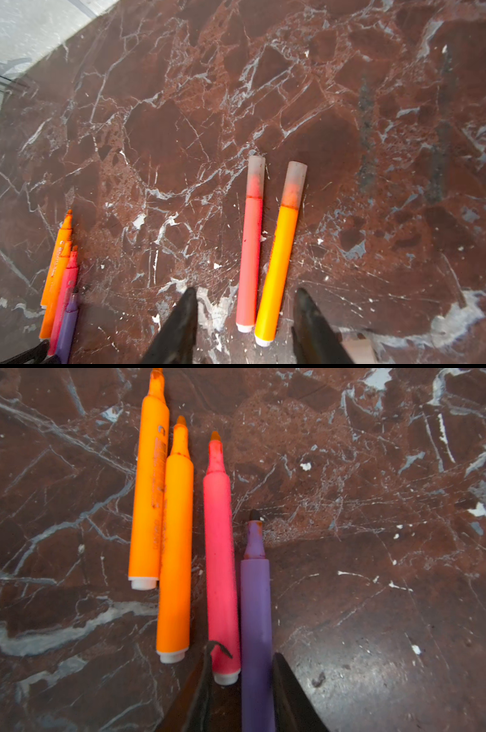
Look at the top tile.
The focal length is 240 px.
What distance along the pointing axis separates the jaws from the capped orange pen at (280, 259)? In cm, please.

7.3 centimetres

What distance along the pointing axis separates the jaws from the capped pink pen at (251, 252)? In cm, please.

8.6 centimetres

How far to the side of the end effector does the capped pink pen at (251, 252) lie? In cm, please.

right by 1.0 centimetres

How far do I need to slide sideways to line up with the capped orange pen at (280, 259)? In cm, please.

right by 3.2 centimetres

